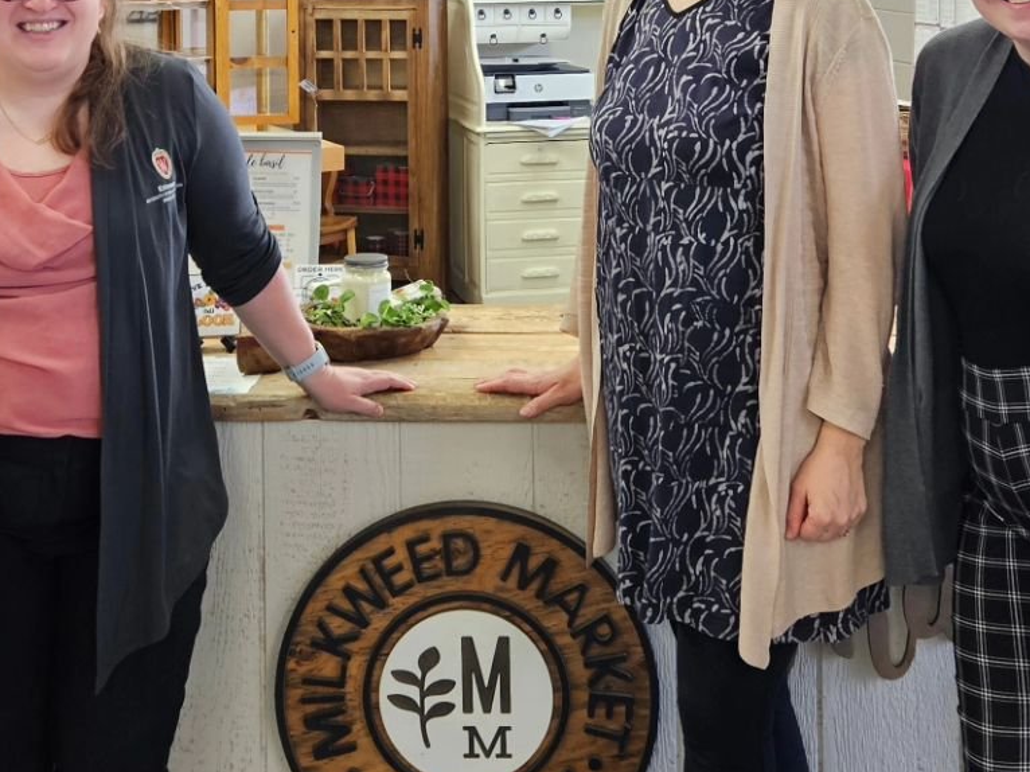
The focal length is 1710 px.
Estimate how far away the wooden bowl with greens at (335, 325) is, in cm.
260.5
